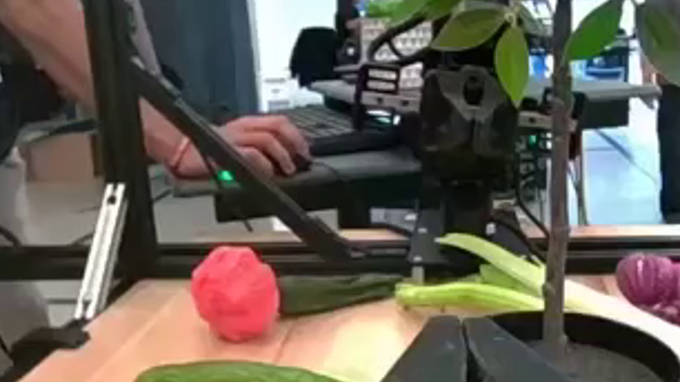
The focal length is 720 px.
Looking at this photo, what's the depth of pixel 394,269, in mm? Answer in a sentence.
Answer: The camera is separated from pixel 394,269 by 777 mm.
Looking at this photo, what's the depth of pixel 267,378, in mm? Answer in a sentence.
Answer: The camera is separated from pixel 267,378 by 497 mm.
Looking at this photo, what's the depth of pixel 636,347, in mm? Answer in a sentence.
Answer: The camera is separated from pixel 636,347 by 365 mm.
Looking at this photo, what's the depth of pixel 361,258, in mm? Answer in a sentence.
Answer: The camera is separated from pixel 361,258 by 786 mm.
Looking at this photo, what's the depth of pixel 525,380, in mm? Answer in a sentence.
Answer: The camera is separated from pixel 525,380 by 80 mm.
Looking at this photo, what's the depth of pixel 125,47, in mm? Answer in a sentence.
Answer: The camera is separated from pixel 125,47 by 771 mm.
